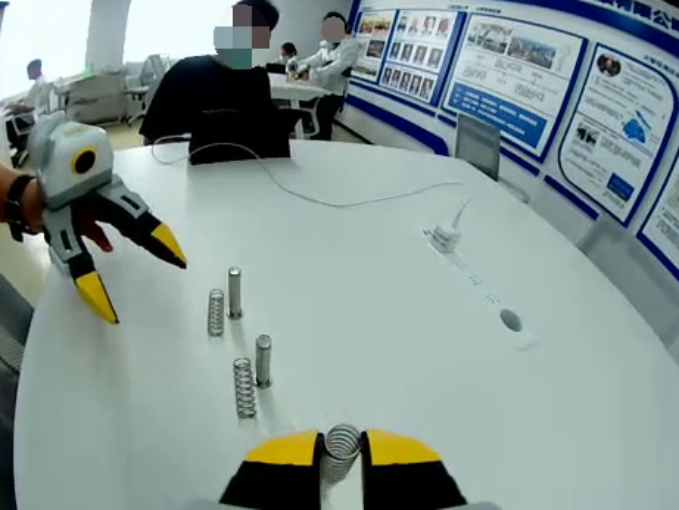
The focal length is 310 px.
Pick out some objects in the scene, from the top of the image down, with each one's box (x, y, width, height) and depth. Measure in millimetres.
- black laptop: [189, 108, 113, 57], 554 mm
- gray mesh chair: [454, 113, 76, 90], 1722 mm
- white power plug: [430, 200, 41, 54], 464 mm
- metal pin: [228, 267, 15, 53], 262 mm
- metal pin: [255, 335, 17, 54], 215 mm

